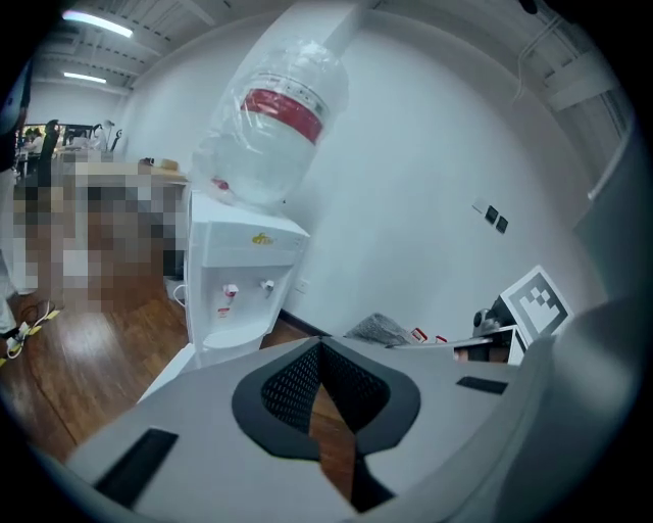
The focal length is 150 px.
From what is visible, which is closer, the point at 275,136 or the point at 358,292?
the point at 275,136

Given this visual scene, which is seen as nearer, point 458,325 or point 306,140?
point 306,140

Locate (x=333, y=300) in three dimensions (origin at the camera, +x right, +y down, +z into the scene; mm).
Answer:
(68, 290, 1029)

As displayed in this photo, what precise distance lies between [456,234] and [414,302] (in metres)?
0.50

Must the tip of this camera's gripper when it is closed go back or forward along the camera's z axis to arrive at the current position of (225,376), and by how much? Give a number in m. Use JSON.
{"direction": "back", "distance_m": 0.055}

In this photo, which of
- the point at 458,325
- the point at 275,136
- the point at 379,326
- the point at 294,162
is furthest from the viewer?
the point at 458,325

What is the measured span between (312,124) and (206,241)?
338 mm

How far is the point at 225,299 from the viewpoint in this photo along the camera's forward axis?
381 mm

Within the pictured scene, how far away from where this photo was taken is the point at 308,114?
0.26 metres

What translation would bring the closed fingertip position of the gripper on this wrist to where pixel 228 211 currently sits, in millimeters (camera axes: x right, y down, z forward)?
(-211, -153, 182)

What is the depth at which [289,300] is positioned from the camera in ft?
3.64

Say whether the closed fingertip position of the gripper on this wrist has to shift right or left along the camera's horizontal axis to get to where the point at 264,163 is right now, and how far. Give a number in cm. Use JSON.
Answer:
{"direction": "left", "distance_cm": 13.5}

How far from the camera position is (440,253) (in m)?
0.80

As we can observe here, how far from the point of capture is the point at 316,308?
107.5cm

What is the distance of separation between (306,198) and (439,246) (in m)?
0.85

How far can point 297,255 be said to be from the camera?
44.2 centimetres

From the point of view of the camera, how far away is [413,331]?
87.3 cm

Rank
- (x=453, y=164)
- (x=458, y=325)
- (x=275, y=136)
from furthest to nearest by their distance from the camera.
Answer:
(x=458, y=325)
(x=453, y=164)
(x=275, y=136)

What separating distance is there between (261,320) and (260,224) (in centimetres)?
37.8

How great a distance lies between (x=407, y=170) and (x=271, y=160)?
2.568ft

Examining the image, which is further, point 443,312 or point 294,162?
point 443,312

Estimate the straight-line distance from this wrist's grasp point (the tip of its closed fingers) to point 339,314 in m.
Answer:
1.00

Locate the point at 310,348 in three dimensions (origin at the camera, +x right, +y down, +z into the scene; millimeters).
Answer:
(-8, 58, 90)

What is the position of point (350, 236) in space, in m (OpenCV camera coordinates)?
(0.161, -0.130, 0.896)

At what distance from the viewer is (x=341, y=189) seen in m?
0.84

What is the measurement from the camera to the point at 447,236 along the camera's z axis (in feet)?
2.51

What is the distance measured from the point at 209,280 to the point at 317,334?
38.49 inches
